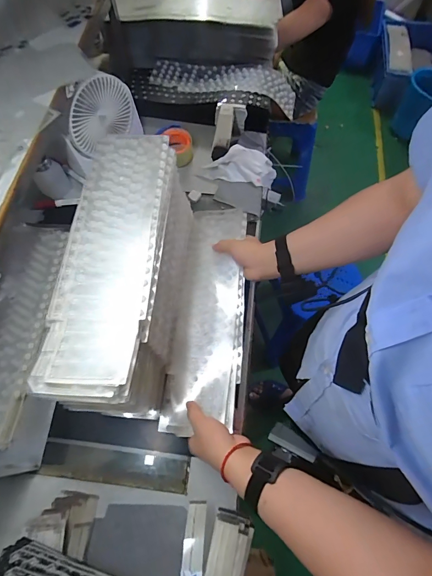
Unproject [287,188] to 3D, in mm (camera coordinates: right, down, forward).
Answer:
(403, -563, 1883)

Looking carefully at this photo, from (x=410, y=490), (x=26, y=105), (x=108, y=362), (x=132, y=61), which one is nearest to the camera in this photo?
(x=410, y=490)

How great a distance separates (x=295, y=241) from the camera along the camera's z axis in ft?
1.826

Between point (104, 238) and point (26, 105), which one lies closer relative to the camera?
point (104, 238)

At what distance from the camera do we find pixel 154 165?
0.548 m

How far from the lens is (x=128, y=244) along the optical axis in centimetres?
48.6

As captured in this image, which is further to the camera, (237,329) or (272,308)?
(272,308)

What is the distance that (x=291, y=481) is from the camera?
1.357 ft

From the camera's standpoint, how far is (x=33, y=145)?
0.525 m

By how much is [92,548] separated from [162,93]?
39.84 inches

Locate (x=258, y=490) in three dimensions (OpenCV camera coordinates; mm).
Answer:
(52, 246, 412)

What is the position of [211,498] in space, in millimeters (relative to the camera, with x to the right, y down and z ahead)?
(-7, 339, 546)

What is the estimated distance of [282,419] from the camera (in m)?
1.315

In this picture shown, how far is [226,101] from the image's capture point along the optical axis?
865 millimetres

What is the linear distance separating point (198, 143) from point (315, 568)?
89.3cm

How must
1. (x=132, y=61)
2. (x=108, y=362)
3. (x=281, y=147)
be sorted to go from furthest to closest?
(x=281, y=147), (x=132, y=61), (x=108, y=362)

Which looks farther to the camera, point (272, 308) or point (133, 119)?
point (272, 308)

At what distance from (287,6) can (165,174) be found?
1.340 m

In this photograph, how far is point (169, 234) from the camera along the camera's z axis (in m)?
0.574

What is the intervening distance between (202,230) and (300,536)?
21.07 inches

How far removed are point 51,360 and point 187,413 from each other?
237 mm

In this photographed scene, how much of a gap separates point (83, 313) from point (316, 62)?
1540mm

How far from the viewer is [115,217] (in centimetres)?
50.1
